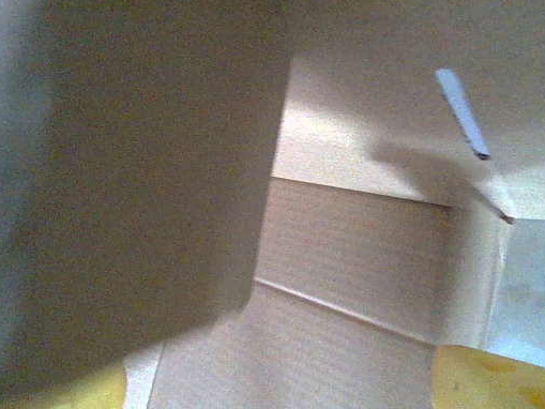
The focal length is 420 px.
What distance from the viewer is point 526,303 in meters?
0.131

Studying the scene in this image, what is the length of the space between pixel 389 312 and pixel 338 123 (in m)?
0.084

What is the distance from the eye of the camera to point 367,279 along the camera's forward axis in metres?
0.164

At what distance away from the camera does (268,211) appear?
0.654 ft

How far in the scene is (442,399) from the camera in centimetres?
8.8

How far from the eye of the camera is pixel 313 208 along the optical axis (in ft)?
0.607

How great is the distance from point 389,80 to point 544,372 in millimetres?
60

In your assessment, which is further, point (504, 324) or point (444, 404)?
point (504, 324)

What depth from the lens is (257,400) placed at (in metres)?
0.181

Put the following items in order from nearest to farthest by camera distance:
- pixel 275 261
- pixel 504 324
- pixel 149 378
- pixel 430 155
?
pixel 430 155 < pixel 504 324 < pixel 275 261 < pixel 149 378

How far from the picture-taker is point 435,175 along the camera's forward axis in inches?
4.81

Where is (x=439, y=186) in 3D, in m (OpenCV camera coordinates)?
(0.052, -0.006, 0.131)

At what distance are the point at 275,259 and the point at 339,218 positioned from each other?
3.6 cm

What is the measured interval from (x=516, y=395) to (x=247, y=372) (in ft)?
0.452

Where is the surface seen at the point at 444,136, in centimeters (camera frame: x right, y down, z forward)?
(3.8, -1.5, 9.3)

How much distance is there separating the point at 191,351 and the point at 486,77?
187mm

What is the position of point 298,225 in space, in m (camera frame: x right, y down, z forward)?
(0.011, 0.009, 0.188)

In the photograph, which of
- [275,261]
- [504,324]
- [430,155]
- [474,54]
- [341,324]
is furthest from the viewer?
[275,261]

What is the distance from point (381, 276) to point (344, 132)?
73 millimetres

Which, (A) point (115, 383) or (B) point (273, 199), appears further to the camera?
(B) point (273, 199)

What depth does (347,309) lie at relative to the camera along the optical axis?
0.545ft

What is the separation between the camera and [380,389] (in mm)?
152

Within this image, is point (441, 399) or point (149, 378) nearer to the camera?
point (441, 399)
